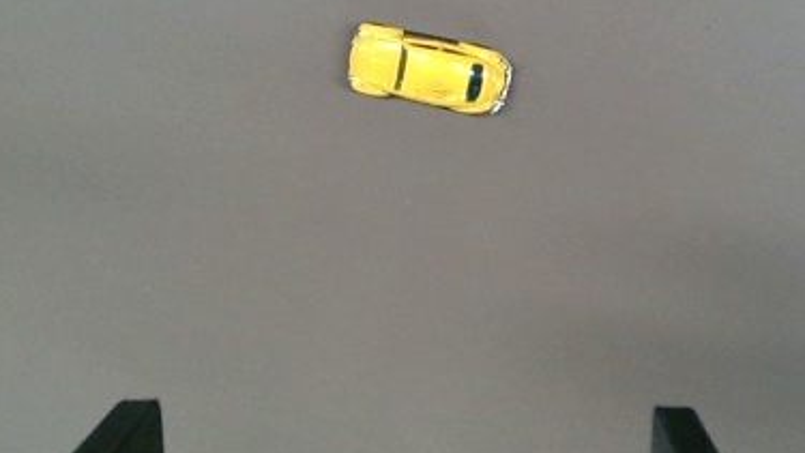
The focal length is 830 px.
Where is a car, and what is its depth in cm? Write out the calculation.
Position in the image: (428, 69)
Opposite edges: (348, 54), (510, 87)
Apparent span = √((510 - 348)² + (87 - 54)²) = 165 px
Real span ≈ 11.1 cm
Distance = focal length × real span / apparent span = 830 × 11.1 / 165 = 55.8 cm
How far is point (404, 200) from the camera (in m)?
0.60
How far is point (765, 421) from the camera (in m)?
0.62
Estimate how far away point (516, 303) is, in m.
0.61
